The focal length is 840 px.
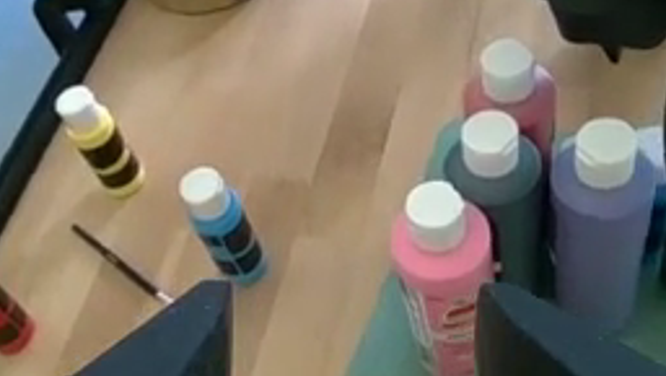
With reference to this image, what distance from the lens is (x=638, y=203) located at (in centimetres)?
40.9

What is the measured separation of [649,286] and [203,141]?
0.344 metres

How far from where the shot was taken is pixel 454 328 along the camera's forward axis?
449 millimetres

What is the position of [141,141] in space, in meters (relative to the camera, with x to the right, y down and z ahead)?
(-0.159, -0.039, 0.683)

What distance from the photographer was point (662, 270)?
0.516m

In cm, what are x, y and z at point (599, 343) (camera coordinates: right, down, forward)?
(2.7, 1.6, 8.7)

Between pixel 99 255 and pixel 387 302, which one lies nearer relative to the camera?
pixel 387 302

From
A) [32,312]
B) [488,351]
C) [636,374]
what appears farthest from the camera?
[32,312]

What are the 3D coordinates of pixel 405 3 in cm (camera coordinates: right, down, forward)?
(6.0, -15.7, 71.9)

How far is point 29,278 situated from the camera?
62.1 centimetres

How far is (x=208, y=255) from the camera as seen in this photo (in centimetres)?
60.6

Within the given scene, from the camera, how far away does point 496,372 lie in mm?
99

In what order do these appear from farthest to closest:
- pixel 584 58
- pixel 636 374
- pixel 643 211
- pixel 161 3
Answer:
pixel 161 3 > pixel 584 58 > pixel 643 211 > pixel 636 374

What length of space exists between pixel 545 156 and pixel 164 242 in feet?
0.961

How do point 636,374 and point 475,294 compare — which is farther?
point 475,294

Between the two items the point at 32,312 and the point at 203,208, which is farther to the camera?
the point at 32,312

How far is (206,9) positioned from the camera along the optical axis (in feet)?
2.479

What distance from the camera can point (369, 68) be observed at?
68.4cm

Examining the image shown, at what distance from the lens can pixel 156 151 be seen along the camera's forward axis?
2.207 ft

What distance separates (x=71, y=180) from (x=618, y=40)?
17.93 inches

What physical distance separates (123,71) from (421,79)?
10.49 inches

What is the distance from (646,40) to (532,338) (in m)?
0.310

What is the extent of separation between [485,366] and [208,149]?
0.576 meters
